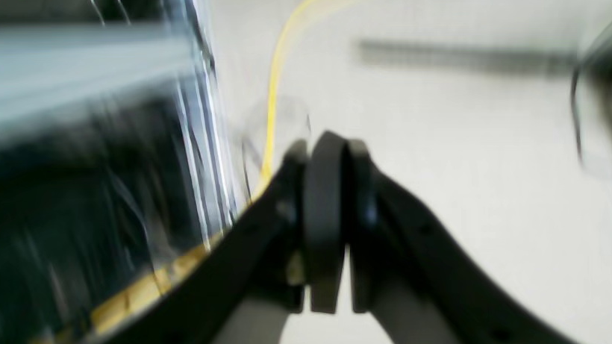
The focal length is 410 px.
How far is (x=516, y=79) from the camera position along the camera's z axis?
0.357m

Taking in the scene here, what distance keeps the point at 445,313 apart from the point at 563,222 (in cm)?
41.1

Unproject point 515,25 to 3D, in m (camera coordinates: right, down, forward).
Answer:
(0.180, -0.126, 0.343)

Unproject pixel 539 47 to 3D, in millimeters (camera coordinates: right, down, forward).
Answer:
(205, -109, 346)

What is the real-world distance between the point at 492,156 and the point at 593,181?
4.08 inches

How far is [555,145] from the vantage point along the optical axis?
0.370 meters

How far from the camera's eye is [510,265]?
0.414 metres

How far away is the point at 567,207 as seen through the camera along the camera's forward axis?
0.388 m

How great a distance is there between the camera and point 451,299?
0.205 ft

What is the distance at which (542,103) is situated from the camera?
0.360 metres

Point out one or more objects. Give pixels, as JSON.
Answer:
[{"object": "yellow cable", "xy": [272, 104]}]

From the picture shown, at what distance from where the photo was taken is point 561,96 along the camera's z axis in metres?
0.356

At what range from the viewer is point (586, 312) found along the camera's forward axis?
42.2cm
